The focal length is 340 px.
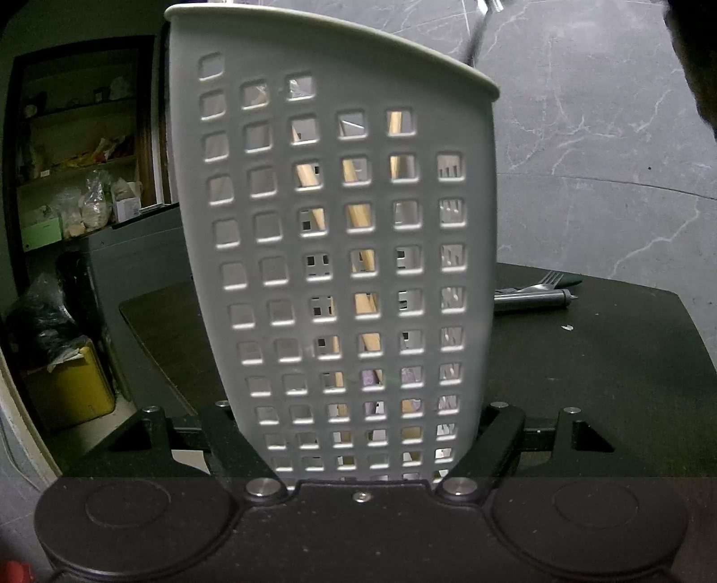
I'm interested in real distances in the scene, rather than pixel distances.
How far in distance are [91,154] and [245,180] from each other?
2.03m

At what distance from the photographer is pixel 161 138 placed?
57.02 inches

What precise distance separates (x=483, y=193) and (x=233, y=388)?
0.07m

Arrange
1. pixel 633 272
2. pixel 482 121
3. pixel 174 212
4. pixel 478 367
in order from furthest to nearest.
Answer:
pixel 174 212 > pixel 633 272 > pixel 478 367 > pixel 482 121

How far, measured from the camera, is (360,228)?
6.5cm

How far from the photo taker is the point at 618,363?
0.19 m

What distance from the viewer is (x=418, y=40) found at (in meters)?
0.44

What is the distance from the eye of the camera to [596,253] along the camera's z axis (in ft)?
1.26

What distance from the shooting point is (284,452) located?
0.09 m

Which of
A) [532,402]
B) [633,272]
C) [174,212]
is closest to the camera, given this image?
[532,402]

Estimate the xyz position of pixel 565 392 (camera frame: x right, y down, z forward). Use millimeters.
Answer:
(133, 53, 172)

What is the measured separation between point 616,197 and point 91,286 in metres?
1.43

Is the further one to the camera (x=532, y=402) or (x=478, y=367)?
(x=532, y=402)

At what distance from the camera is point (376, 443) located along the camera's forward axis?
8.5cm

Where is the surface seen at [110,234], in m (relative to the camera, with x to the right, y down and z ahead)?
(-0.787, -0.236, 0.847)

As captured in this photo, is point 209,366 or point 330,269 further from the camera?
point 209,366

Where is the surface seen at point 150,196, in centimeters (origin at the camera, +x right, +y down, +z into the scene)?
(-115.1, -63.0, 155.9)

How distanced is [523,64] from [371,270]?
523mm

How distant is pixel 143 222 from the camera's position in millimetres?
928

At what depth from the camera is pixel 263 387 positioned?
0.08 m

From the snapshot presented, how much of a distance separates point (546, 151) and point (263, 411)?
50.4 centimetres

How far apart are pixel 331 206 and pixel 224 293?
1.19 inches

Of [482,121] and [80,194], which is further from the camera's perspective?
[80,194]
